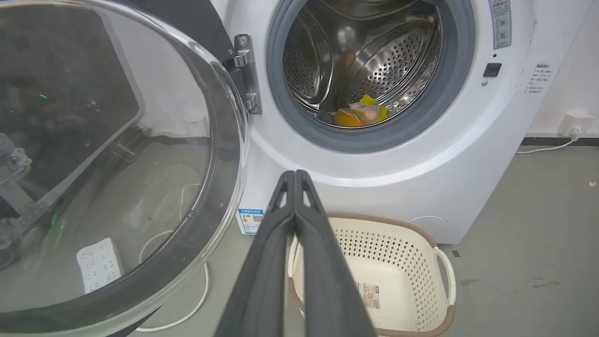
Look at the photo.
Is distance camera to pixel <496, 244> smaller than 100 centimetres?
yes
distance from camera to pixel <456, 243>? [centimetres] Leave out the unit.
60.3
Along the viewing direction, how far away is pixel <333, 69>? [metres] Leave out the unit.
0.746
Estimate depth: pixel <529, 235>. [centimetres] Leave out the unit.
63.7
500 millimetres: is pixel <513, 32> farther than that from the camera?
no
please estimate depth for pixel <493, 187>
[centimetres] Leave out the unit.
47.6
